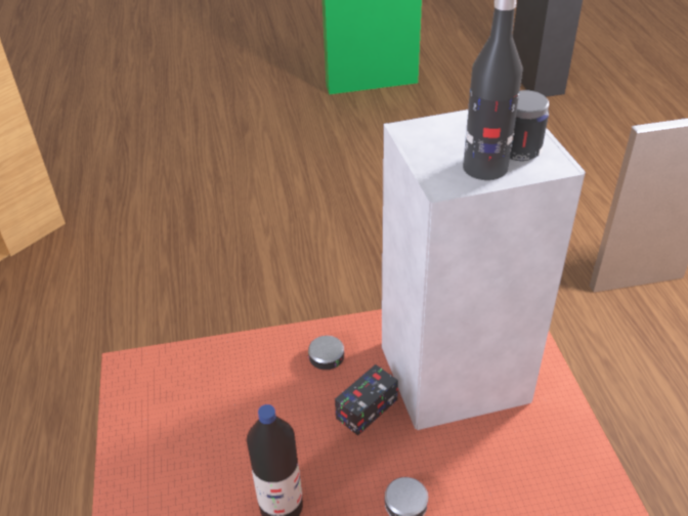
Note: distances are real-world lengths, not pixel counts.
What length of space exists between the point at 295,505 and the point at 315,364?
38.1 centimetres

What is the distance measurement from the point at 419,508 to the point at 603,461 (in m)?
0.410

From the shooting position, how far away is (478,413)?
1.652 metres

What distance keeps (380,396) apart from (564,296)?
4.750 feet

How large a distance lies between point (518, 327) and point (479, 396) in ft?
0.684

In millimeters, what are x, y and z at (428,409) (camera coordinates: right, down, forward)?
(178, 319, 1592)

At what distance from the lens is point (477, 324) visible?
4.756 feet

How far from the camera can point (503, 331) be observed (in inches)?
58.46

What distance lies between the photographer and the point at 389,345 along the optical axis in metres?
1.723

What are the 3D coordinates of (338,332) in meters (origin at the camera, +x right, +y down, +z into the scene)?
(-0.014, 0.183, 1.851)

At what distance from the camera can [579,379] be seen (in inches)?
100.52

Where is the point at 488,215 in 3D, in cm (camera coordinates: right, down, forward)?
(24.3, -7.1, 126.9)

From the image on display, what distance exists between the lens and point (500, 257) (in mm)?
1344

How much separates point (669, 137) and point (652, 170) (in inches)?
4.93

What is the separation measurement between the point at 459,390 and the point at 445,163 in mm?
525

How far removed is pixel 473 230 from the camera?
128.3cm

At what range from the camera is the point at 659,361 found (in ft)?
8.533

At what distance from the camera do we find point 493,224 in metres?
1.286
